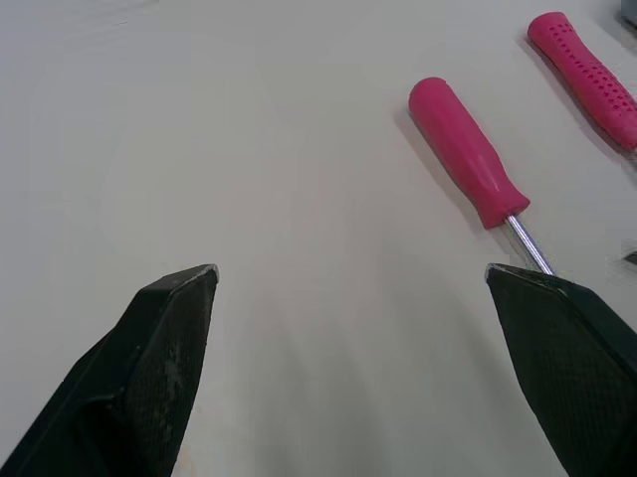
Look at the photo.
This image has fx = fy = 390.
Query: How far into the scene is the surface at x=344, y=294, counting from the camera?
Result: 172 millimetres
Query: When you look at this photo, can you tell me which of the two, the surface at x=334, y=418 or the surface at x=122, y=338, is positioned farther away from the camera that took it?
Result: the surface at x=334, y=418
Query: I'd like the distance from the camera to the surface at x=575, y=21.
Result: 254 millimetres
